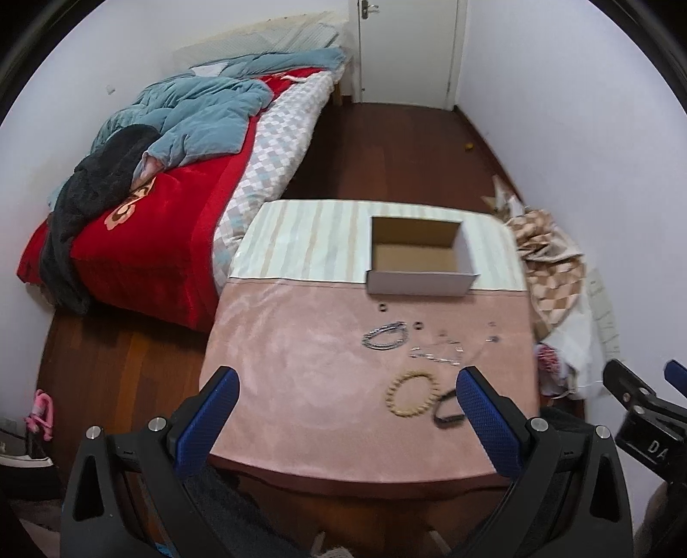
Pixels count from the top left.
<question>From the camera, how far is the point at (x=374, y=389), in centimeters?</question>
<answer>About 36.4 cm.</answer>
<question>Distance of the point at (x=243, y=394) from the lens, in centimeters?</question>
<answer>About 36.2 cm.</answer>
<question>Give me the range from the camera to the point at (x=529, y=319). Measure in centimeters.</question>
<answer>About 40.6 cm.</answer>
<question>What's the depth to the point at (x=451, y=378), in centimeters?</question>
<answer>About 36.3 cm.</answer>
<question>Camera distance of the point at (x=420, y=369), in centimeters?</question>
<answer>About 37.5 cm.</answer>
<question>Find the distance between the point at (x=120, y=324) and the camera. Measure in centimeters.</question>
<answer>About 89.8 cm.</answer>
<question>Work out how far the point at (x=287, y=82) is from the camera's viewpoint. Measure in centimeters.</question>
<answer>About 108.8 cm.</answer>
